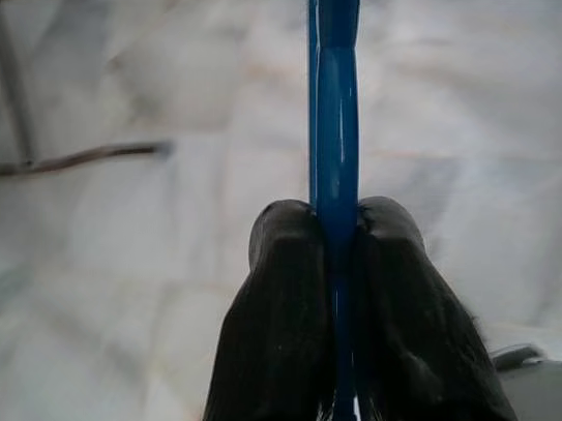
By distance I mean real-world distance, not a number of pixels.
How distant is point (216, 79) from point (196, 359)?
1.689 ft

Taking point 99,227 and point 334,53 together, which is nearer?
point 334,53

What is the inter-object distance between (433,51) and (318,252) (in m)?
0.763

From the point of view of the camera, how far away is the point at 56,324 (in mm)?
839

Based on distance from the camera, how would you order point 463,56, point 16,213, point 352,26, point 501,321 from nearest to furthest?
point 352,26, point 501,321, point 463,56, point 16,213

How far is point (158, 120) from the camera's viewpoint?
0.821 meters

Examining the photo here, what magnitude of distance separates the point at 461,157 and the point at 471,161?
1.7 centimetres

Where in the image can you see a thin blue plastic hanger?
[333, 102]

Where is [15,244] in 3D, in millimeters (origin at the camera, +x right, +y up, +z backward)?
(-539, -68, -882)

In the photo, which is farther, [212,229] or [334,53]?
[212,229]

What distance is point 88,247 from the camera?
841mm

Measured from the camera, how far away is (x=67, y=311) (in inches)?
32.86

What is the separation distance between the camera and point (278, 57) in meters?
0.768

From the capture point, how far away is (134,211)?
2.686 ft

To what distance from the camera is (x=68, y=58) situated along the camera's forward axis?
905 mm

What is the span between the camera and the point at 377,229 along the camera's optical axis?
0.264ft

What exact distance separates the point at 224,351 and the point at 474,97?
74.9 centimetres

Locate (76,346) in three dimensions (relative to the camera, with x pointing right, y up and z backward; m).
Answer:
(-0.387, -0.256, -0.825)
